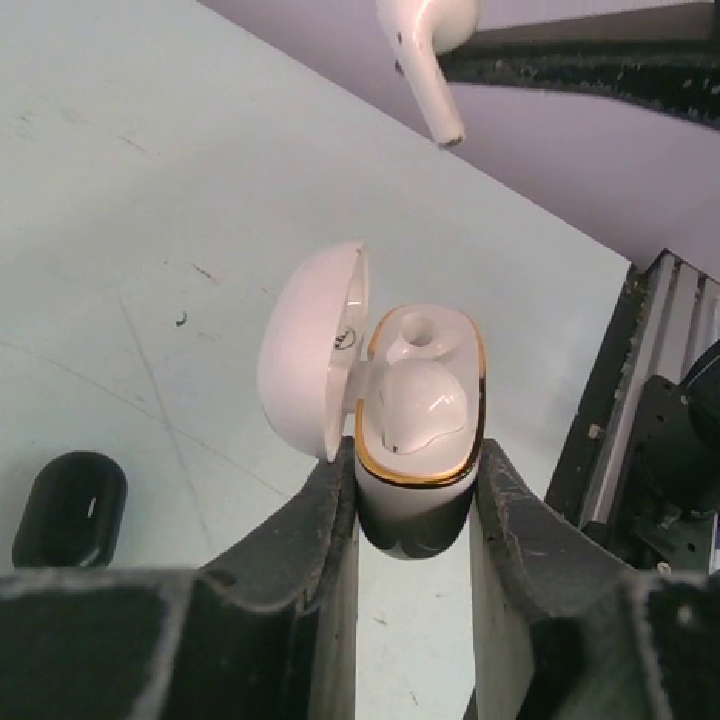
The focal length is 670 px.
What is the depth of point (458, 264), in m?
0.550
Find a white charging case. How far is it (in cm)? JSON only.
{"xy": [417, 424], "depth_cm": 10.9}
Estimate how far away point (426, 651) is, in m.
0.332
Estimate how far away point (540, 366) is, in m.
0.507
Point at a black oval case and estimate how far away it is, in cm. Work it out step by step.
Position in the image: (70, 508)
Endpoints: (27, 503), (118, 524)
Apparent size = sqrt((118 - 27)^2 + (524 - 503)^2) = 93 px
Actual size ≈ 3.9 cm
Distance = focal length * actual size / apparent size = 670 * 3.9 / 93 = 28.1 cm
